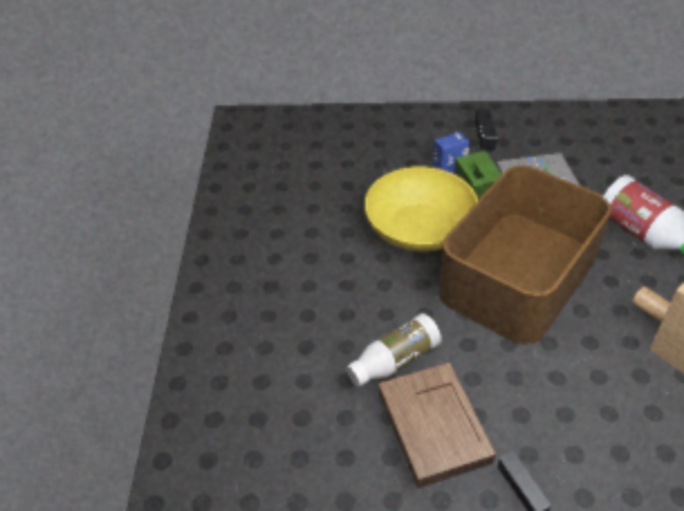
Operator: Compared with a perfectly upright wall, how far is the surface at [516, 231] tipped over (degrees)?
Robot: 90
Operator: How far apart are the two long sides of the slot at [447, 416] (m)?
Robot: 0.05
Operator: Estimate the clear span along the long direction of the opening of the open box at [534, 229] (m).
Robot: 0.22
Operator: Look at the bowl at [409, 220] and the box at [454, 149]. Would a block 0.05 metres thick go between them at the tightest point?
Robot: no
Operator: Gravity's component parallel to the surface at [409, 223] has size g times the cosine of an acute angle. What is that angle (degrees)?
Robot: 90
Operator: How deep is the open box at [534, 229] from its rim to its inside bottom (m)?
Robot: 0.10
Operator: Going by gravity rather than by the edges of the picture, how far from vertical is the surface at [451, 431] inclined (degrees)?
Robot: 90
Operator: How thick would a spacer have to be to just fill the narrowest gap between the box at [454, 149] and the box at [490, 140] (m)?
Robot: 0.05
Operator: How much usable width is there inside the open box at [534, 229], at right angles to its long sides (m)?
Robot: 0.15
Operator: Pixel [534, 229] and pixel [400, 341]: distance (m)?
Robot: 0.33
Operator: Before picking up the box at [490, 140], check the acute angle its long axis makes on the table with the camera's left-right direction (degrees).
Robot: 89
